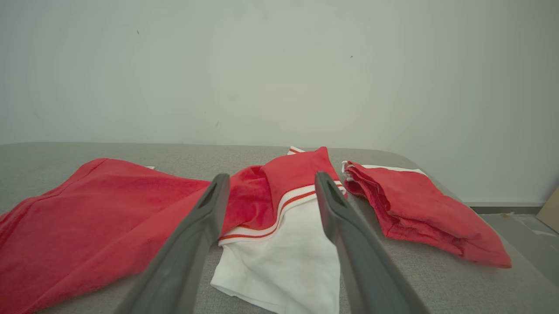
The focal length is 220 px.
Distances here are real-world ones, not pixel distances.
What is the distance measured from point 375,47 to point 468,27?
246 mm

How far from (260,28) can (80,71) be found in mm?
521

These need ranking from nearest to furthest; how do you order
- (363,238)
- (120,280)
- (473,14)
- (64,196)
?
1. (363,238)
2. (120,280)
3. (64,196)
4. (473,14)

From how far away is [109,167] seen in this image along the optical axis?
12.07 inches

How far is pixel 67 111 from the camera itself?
616mm

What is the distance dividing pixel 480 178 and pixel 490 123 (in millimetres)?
204

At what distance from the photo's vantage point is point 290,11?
515mm

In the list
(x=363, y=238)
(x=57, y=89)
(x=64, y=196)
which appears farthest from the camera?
(x=57, y=89)

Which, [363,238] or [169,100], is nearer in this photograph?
[363,238]

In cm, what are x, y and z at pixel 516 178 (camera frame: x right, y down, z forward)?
(86.5, 1.9, 72.7)

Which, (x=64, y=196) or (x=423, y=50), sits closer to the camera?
(x=64, y=196)

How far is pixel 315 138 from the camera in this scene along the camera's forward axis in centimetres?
66.3

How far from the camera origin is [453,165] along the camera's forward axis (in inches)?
27.71

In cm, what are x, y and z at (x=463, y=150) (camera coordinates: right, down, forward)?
(60.6, -7.7, 67.9)

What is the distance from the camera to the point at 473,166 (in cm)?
70.4

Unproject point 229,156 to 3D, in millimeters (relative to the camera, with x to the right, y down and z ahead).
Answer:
(-100, -35, 426)

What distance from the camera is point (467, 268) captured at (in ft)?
0.728

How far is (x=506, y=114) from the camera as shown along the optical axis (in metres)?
0.618

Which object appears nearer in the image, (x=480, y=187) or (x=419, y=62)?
(x=419, y=62)

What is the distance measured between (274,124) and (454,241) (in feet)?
1.694

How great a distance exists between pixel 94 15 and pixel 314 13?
0.559 m

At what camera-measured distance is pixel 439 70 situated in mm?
572

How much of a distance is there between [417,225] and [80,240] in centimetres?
35.7
